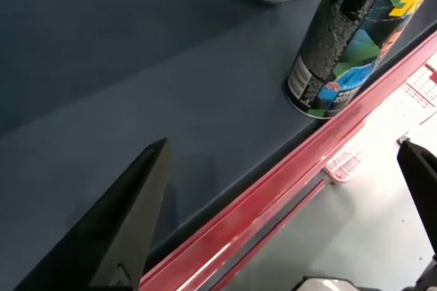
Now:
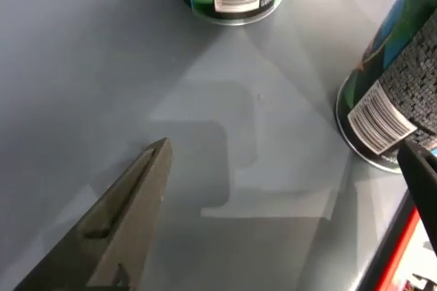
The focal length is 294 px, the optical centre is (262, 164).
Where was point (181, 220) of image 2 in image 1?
[192, 100]
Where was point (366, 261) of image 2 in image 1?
[280, 143]
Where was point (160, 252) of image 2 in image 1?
[178, 109]
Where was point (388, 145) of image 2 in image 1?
[302, 90]
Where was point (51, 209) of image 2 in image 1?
[130, 77]
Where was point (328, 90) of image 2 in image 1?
[283, 70]
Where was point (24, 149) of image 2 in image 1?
[124, 51]
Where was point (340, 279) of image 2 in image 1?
[264, 145]
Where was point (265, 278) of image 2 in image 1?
[227, 133]
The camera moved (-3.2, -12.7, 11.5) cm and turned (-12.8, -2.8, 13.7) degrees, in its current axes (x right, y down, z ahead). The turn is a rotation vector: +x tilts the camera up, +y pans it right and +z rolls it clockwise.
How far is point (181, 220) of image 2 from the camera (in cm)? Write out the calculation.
Same point in image 1: (192, 100)
Lens distortion: small
Without the rotation = (192, 100) rotated by (12.8, 2.8, -13.7) degrees = (181, 47)
Shift in y = 47 − 220 = -173 px
Pixels from centre = 47 − 164 = -117 px
Depth = (focal length × move down − pixels from centre × move ahead) ÷ shift = (294 × (-12.7) − (-117) × 11.5) ÷ (-173) = (-3733.8 − (-1345.5)) ÷ (-173) = -2388.3 ÷ (-173) = 13.8 cm
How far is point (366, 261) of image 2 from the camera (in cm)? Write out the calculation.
Same point in image 1: (280, 143)
Lens distortion: small
Without the rotation = (280, 143) rotated by (12.8, 2.8, -13.7) degrees = (282, 69)
Shift in y = 69 − 261 = -192 px
Pixels from centre = 69 − 164 = -95 px
Depth = (focal length × move down − pixels from centre × move ahead) ÷ shift = (294 × (-12.7) − (-95) × 11.5) ÷ (-192) = (-3733.8 − (-1092.5)) ÷ (-192) = -2641.3 ÷ (-192) = 13.8 cm
